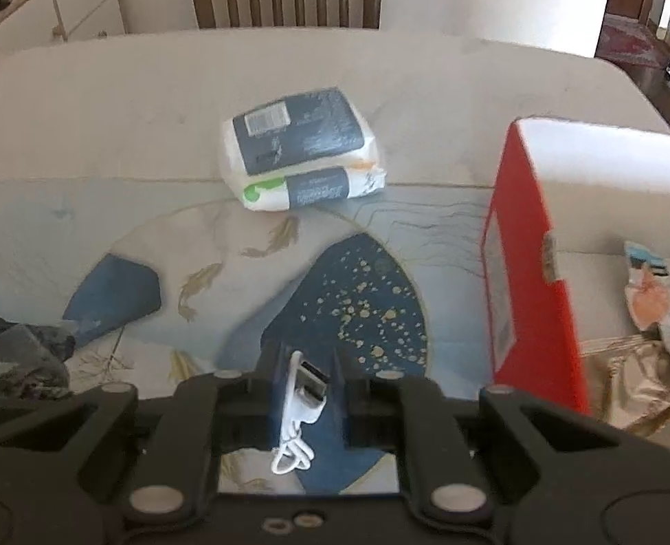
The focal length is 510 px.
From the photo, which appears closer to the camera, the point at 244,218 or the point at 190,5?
the point at 244,218

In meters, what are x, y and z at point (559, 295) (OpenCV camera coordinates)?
(0.095, 0.011, 0.204)

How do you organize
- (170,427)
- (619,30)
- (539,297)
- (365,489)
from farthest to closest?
(619,30)
(365,489)
(539,297)
(170,427)

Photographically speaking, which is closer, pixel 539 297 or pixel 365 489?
pixel 539 297

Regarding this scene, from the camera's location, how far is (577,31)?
1150mm

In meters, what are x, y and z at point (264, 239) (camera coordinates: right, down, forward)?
(-0.051, -0.024, 0.372)

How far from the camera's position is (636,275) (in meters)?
0.31

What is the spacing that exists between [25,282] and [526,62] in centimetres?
57.8

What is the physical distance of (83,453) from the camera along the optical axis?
0.07 m

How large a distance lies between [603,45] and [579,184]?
2589mm

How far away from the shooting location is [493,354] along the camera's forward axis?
1.001ft

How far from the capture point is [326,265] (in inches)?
14.00

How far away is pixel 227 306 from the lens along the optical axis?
0.33 meters

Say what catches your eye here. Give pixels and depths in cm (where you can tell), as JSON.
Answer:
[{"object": "white USB cable", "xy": [301, 396]}, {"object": "silvery foil pack", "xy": [631, 382], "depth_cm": 24.5}]

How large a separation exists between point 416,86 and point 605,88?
0.788 ft

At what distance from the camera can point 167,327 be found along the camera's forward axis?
322mm

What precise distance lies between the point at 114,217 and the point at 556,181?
335mm

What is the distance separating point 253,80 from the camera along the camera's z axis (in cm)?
51.9
